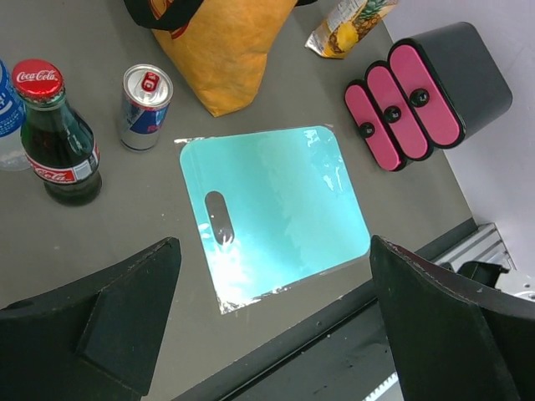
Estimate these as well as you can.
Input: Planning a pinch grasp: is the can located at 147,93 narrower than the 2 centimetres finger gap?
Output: No
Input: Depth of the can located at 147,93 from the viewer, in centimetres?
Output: Looks like 35.0 centimetres.
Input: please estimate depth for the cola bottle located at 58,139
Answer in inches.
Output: Depth: 10.2 inches.
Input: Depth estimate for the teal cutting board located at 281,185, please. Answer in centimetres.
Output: It's roughly 55.0 centimetres from the lens.
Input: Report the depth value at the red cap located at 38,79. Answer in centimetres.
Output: Its depth is about 20.3 centimetres.
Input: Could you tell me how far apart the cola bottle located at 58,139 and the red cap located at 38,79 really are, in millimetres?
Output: roughly 66 millimetres
